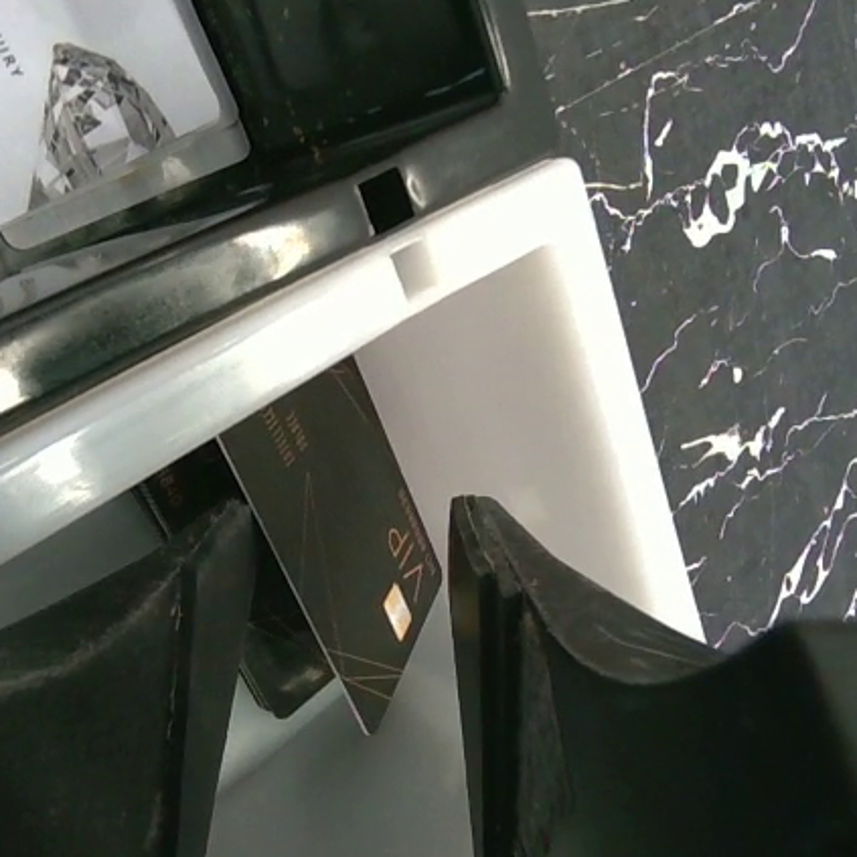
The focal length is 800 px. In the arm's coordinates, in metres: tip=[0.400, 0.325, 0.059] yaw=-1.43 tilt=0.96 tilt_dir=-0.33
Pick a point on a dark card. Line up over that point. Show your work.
Dark card: at (315, 462)
Going straight down, the gripper lands at: (307, 496)
Error right in the image ≈ 0.003 m
Error up in the image ≈ 0.007 m
Image right, in the arm's axes = (cos(yaw), sin(yaw)) = (cos(-1.43), sin(-1.43)) = (0.140, -0.990)
Image up, in the arm's axes = (-sin(yaw), cos(yaw)) = (0.990, 0.140)
Move = error right × image right + error up × image up = 0.003 × (0.140, -0.990) + 0.007 × (0.990, 0.140) = (0.007, -0.002) m
New position = tip + move = (0.400, 0.325) + (0.007, -0.002) = (0.407, 0.323) m
Length of the move = √(0.007² + (-0.002)²) = 0.007 m
Lined up to begin with (within 0.02 m)? 0.007 < 0.02, so yes
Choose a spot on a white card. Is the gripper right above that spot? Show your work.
White card: at (31, 61)
Going straight down, the gripper lands at: (307, 496)
Error right in the image ≈ -0.049 m
Error up in the image ≈ 0.079 m
Image right, in the arm's axes = (cos(yaw), sin(yaw)) = (cos(-1.43), sin(-1.43)) = (0.140, -0.990)
Image up, in the arm's axes = (-sin(yaw), cos(yaw)) = (0.990, 0.140)
Move = error right × image right + error up × image up = -0.049 × (0.140, -0.990) + 0.079 × (0.990, 0.140) = (0.071, 0.060) m
New position = tip + move = (0.400, 0.325) + (0.071, 0.060) = (0.471, 0.385) m
Length of the move = √(0.071² + 0.060²) = 0.093 m
Lined up (within 0.02 m)? 0.093 ≥ 0.02, so no
